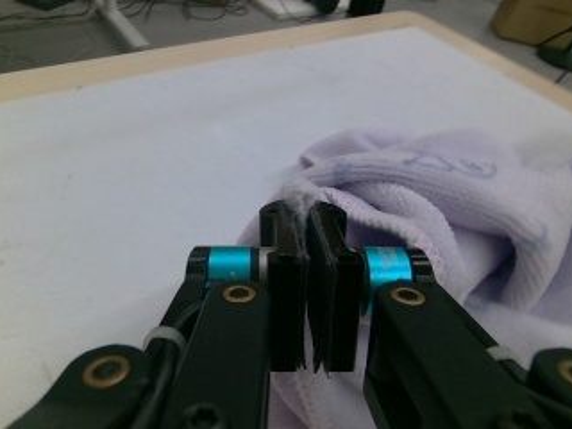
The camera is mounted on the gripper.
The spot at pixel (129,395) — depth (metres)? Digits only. 0.050
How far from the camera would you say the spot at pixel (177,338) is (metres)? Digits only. 0.065
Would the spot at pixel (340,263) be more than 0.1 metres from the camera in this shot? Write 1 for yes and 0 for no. 0
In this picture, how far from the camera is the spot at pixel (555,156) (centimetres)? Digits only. 33.0
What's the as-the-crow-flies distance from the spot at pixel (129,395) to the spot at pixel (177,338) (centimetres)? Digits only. 1.6
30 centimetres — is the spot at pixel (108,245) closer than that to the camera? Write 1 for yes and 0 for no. 1
